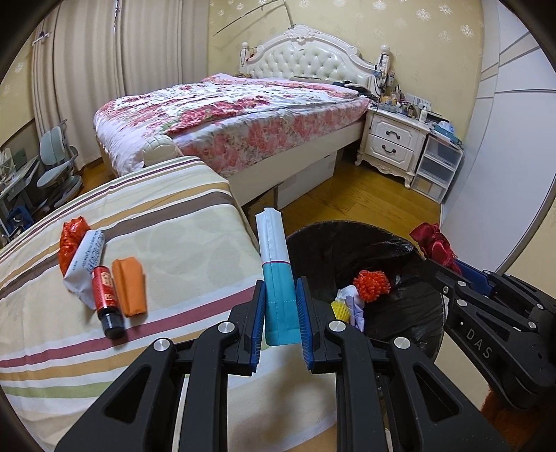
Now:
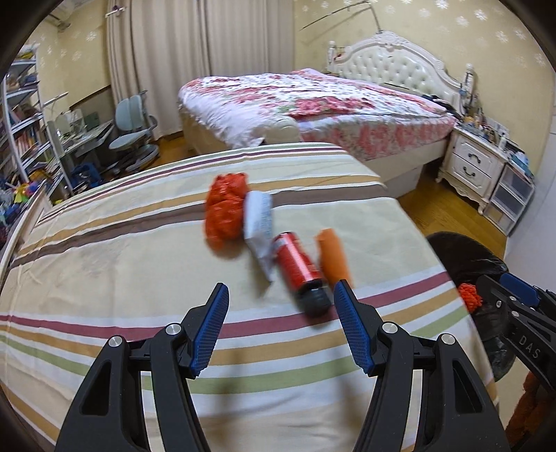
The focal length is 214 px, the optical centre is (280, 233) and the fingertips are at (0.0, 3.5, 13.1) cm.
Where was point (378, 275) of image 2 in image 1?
[177, 295]
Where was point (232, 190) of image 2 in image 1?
[70, 235]
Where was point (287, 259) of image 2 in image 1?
[94, 290]
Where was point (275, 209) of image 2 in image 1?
[108, 243]
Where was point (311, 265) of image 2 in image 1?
[107, 294]
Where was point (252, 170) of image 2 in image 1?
[108, 205]
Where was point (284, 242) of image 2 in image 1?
[93, 276]
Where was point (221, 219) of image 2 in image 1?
[62, 262]
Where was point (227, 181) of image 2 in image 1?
[68, 228]
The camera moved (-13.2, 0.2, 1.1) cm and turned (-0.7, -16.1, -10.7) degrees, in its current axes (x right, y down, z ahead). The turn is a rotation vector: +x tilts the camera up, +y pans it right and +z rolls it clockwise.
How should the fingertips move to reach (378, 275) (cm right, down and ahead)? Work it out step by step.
In image 1: (177, 295)
Lens distortion: too large to triangulate
Estimated depth ≈ 16.8 cm
Right of the camera ≈ 8.4 cm
Down from the camera ≈ 3.6 cm
Offset = (right, down, depth) - fingertips = (8.4, 3.6, 16.8) - (0.0, 3.5, 13.1) = (8.4, 0.1, 3.7) cm
Between the fingers? no
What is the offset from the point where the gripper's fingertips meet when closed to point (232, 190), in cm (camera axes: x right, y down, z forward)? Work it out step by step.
In image 1: (70, 235)
Lens distortion: too large to triangulate
Estimated depth ≈ 19.7 cm
Right of the camera ≈ -4.6 cm
Down from the camera ≈ -4.1 cm
Offset = (right, down, depth) - fingertips = (-4.6, -4.1, 19.7) - (0.0, 3.5, 13.1) = (-4.6, -7.6, 6.6) cm
Between the fingers? no
